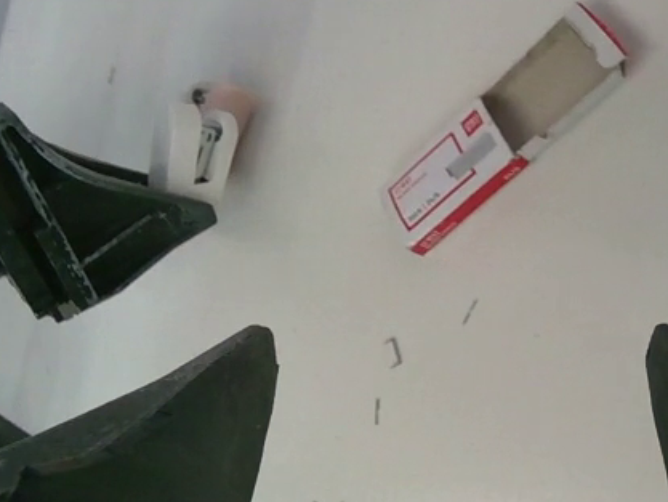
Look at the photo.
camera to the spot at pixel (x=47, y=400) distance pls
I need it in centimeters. 55.9 centimeters
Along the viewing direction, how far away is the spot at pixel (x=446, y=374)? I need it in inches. 12.1 inches
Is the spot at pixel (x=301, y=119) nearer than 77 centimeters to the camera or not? yes
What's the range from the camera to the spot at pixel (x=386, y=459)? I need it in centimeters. 32.4 centimeters
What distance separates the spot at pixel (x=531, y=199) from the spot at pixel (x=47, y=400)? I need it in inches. 16.6 inches
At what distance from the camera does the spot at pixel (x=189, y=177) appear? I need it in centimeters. 41.4 centimeters
